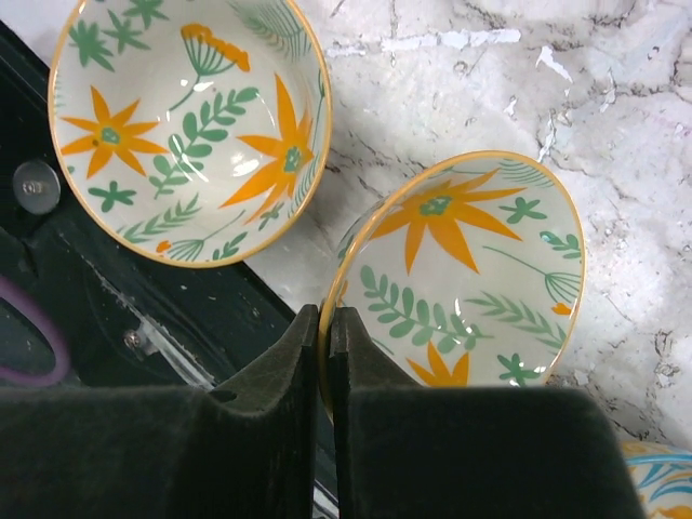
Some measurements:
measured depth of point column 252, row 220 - 19 centimetres
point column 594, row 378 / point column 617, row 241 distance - 7 centimetres
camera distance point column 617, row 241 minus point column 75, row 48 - 3 centimetres
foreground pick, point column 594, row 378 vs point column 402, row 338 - Point column 402, row 338
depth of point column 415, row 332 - 18 centimetres
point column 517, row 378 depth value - 18 centimetres
